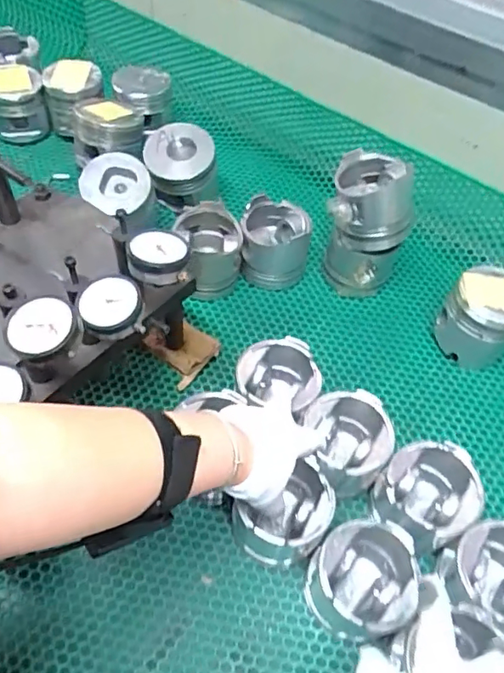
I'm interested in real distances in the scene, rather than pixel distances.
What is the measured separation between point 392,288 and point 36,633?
0.62m

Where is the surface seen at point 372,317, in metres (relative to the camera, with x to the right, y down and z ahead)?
(0.169, -0.025, 0.768)

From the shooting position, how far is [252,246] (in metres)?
0.73

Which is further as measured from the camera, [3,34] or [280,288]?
[3,34]

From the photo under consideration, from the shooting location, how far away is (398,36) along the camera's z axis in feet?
2.49

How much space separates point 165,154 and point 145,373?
0.36 meters

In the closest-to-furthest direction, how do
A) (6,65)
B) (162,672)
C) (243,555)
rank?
(162,672)
(243,555)
(6,65)

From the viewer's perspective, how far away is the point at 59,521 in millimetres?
309

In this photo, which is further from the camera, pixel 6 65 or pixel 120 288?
pixel 6 65

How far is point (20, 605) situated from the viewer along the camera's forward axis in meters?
0.50

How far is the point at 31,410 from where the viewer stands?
32.1 cm

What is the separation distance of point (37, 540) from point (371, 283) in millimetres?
597

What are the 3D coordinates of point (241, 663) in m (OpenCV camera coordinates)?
(-0.009, 0.303, 0.477)

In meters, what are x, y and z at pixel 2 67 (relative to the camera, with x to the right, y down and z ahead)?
(-0.425, -0.454, 0.947)

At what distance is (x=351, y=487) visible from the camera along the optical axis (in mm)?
563

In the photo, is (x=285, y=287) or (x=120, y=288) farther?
(x=285, y=287)

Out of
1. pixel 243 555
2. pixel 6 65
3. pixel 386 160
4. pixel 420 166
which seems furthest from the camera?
pixel 6 65

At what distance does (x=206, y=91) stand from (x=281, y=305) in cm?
45.8

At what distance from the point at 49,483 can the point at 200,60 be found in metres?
0.91

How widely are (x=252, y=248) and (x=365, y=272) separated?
0.16 meters

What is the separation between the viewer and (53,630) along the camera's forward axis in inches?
18.93

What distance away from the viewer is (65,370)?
51.9 centimetres

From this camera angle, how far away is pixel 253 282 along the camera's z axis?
770 millimetres
